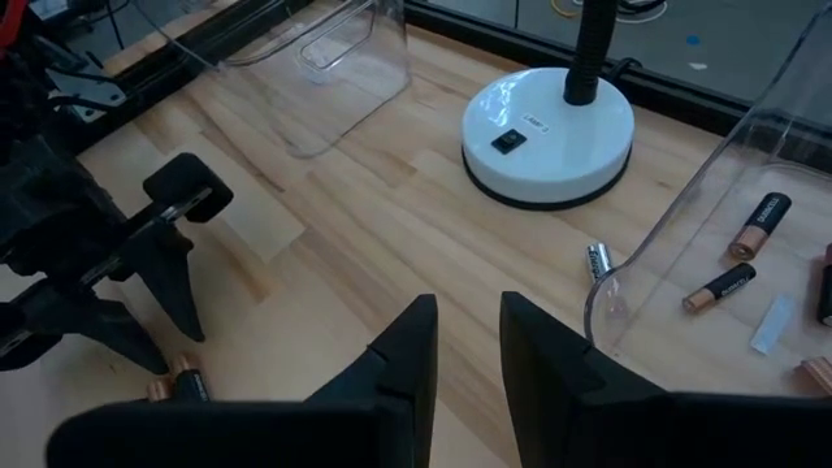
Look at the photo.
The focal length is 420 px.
**Question:** hmm, the copper-topped black Duracell battery at (770, 212)... left of my hand or right?
**Answer:** Right

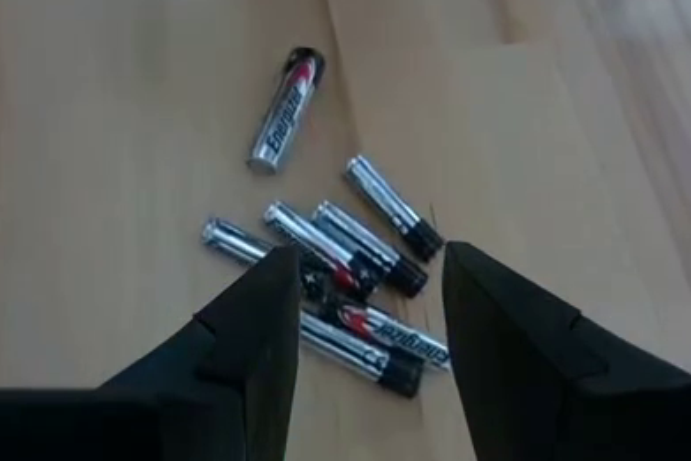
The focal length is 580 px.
**Question:** hmm, the silver-black battery at (303, 73)... left of my hand or right?
**Answer:** Left

